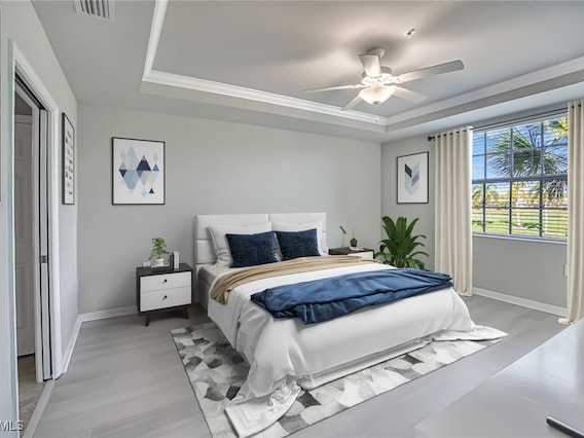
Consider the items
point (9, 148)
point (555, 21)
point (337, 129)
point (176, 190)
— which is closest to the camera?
point (9, 148)

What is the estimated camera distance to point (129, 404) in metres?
2.01

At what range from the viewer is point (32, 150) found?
219 centimetres

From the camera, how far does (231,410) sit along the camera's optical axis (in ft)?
6.36

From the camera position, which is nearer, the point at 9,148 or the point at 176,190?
the point at 9,148

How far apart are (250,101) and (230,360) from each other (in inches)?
115

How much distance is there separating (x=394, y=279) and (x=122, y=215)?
3171 mm

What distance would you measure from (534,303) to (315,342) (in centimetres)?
343

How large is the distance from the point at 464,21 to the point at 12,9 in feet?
9.53

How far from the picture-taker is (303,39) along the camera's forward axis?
2.60 m

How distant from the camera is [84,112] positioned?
339 cm

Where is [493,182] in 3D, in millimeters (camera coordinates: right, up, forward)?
(2886, 525, 4493)

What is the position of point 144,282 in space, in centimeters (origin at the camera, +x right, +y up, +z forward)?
(-161, -69, 326)

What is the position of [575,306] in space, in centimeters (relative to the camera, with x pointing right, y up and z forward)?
(319, -99, 355)

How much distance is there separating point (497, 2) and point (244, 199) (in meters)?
3.36

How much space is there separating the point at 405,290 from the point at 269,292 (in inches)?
48.1

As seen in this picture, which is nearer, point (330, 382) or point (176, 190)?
point (330, 382)

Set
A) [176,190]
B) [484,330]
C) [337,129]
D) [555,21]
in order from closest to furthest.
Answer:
[555,21], [484,330], [176,190], [337,129]

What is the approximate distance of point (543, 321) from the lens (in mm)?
3535

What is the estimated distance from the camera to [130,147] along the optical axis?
3637 millimetres

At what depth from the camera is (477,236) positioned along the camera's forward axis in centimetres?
460

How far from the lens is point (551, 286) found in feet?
12.6

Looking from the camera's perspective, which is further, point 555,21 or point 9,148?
point 555,21
